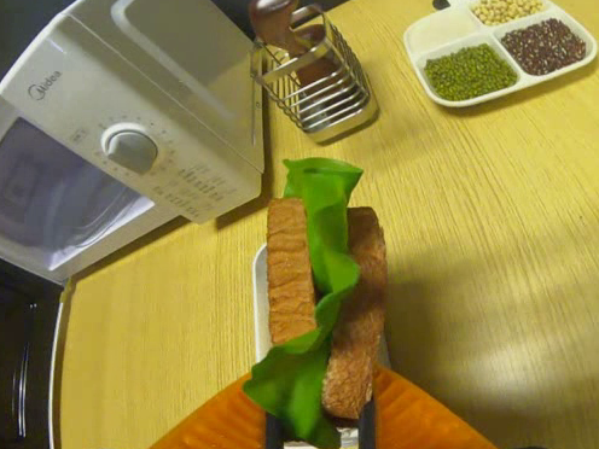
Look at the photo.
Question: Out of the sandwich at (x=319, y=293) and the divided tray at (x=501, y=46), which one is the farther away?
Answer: divided tray

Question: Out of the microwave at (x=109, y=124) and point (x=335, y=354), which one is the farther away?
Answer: microwave at (x=109, y=124)

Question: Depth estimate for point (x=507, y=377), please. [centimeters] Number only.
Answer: 17.0

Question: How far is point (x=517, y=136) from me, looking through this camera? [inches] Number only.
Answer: 9.1

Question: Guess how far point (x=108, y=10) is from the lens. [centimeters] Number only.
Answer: 22.7

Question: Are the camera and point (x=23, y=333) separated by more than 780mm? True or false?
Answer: False.

